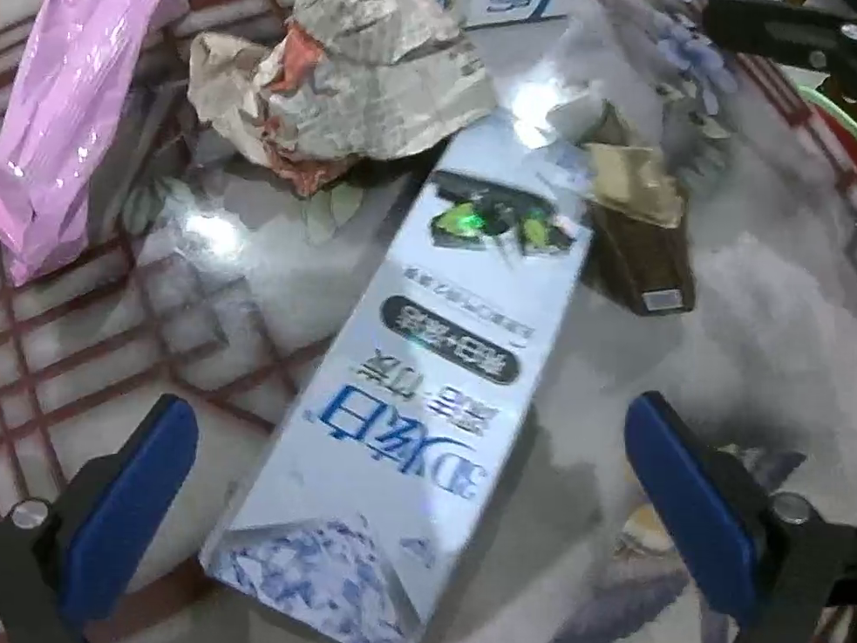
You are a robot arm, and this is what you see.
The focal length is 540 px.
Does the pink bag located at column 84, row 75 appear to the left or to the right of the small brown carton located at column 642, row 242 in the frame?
left
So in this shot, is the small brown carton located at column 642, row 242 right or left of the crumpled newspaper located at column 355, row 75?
right
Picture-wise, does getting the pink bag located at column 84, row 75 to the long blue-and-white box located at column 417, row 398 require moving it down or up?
down
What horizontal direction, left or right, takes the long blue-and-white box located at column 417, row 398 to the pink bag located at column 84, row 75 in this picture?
left
